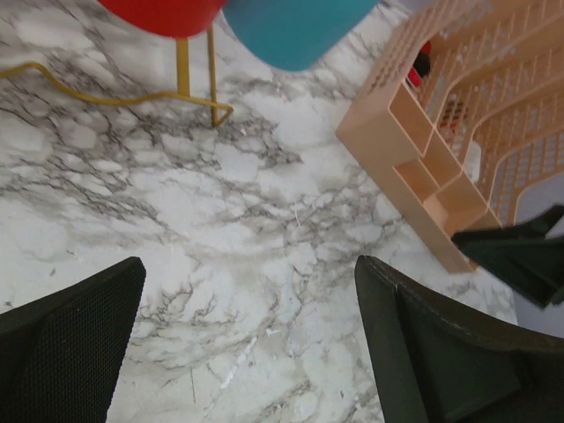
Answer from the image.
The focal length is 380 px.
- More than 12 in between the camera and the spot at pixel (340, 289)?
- Yes
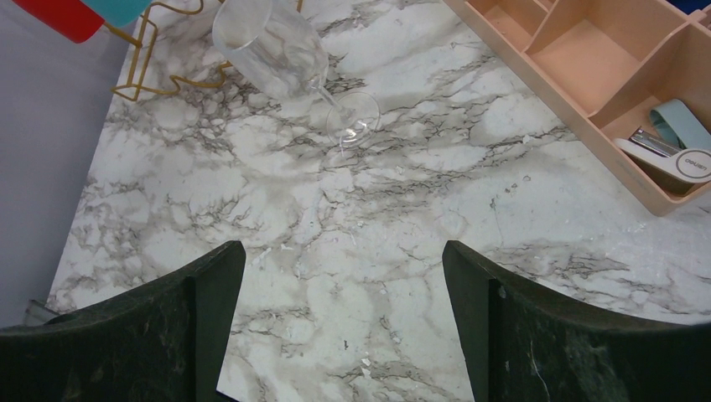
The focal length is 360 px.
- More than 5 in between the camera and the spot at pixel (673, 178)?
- Yes
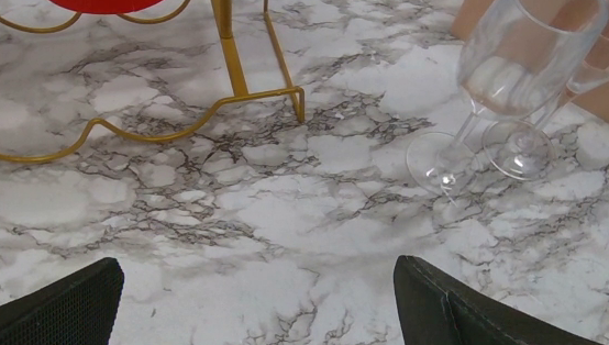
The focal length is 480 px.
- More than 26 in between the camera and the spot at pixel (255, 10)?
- No
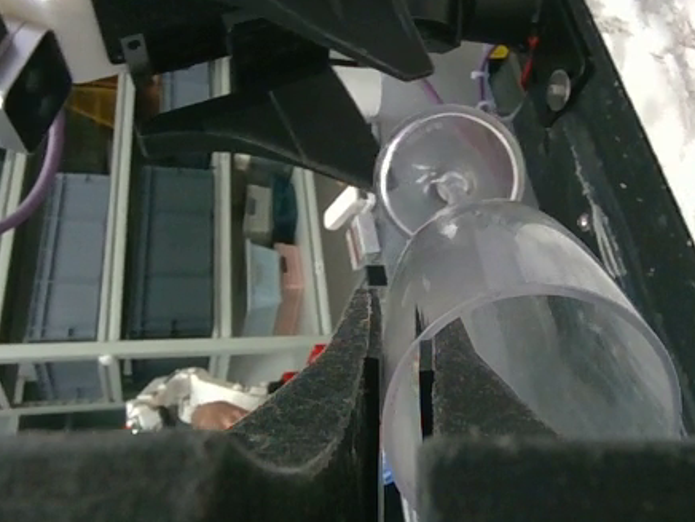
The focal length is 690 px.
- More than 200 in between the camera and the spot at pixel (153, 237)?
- No
